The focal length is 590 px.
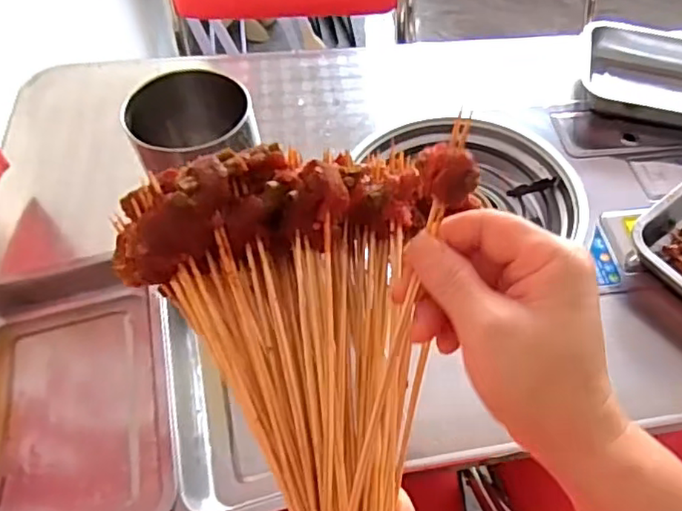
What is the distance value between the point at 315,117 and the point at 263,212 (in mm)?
627

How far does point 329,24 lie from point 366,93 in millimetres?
1362

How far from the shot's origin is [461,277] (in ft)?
0.80

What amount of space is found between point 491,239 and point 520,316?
4.1 centimetres

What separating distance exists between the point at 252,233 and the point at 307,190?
3.6 cm

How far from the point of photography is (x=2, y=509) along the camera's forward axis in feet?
2.00

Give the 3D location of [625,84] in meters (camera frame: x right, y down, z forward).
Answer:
(0.475, -0.288, 0.928)

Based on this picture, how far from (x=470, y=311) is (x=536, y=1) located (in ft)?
7.45

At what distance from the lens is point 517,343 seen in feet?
0.72

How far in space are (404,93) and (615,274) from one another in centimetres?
44.4

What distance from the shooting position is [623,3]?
230.7cm

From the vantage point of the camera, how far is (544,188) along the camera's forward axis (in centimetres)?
82.3

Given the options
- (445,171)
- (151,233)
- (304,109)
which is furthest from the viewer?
(304,109)

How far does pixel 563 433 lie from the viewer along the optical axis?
0.706 feet

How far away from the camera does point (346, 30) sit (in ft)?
7.09

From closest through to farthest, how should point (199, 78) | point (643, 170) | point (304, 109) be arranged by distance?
point (199, 78) → point (643, 170) → point (304, 109)

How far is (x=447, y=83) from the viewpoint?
0.96 m

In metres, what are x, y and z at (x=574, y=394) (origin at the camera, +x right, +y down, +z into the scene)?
(0.091, 0.054, 0.217)

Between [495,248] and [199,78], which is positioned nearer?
[495,248]

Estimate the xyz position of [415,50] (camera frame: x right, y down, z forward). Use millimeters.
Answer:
(133, -355, 1022)

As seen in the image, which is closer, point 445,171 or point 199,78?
point 445,171

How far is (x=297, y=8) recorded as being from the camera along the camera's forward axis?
3.623 ft
